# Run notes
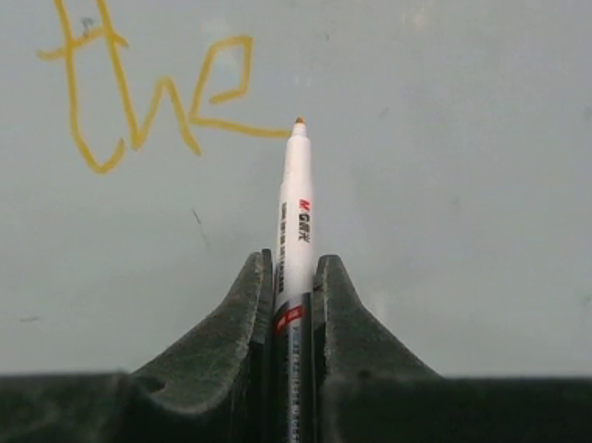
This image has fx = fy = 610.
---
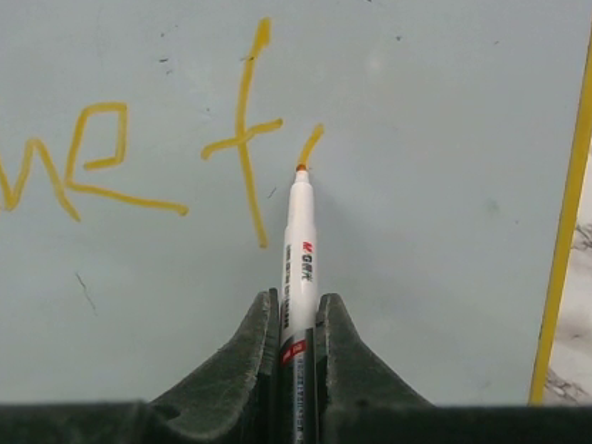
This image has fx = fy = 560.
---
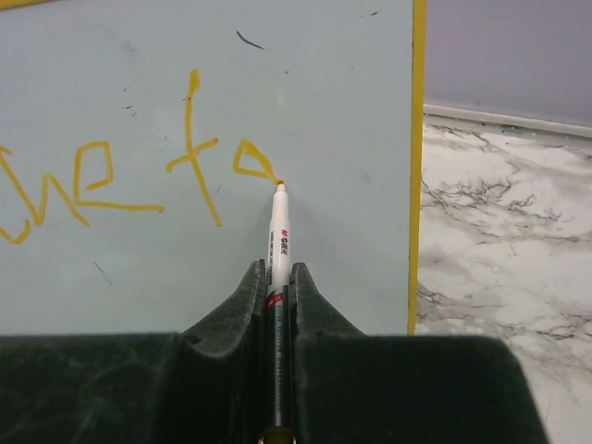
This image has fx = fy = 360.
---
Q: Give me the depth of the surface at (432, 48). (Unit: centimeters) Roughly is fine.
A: Roughly 42 centimeters.
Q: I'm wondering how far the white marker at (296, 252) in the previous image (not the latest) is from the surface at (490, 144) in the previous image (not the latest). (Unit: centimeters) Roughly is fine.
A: Roughly 7 centimeters.
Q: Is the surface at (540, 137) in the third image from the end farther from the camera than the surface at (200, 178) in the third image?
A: Yes.
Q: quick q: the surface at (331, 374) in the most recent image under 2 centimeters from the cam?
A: No.
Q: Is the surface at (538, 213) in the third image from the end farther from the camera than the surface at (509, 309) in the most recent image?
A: No.
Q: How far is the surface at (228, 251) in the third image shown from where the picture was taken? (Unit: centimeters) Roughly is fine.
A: Roughly 20 centimeters.
